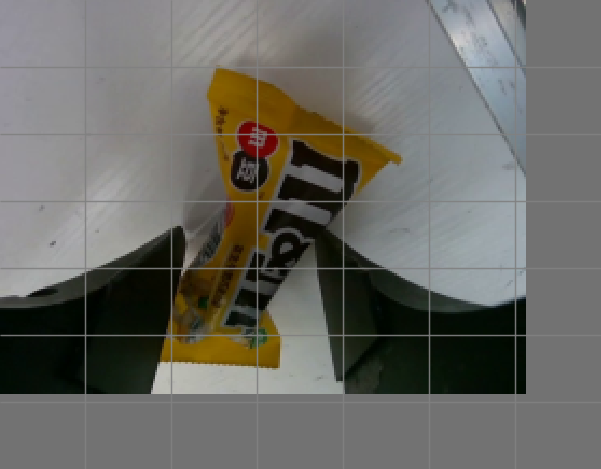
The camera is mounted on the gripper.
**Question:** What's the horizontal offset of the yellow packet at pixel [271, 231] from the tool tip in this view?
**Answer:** 0.4 inches right

